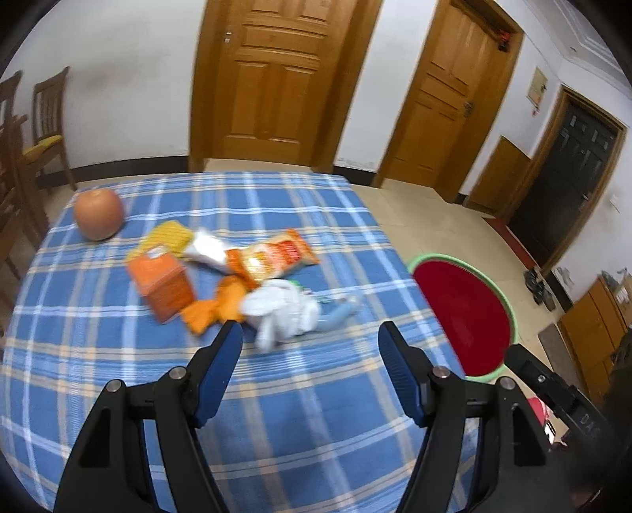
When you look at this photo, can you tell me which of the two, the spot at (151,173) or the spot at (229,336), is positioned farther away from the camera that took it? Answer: The spot at (151,173).
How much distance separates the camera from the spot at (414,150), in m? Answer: 1.83 m.
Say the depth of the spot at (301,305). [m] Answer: 0.19 m.
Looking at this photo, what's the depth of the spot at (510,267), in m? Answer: 1.57 m.
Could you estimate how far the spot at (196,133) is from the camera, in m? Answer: 1.25 m.
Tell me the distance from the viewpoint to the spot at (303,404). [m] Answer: 0.17 m.
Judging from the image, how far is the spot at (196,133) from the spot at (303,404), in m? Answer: 1.59 m.
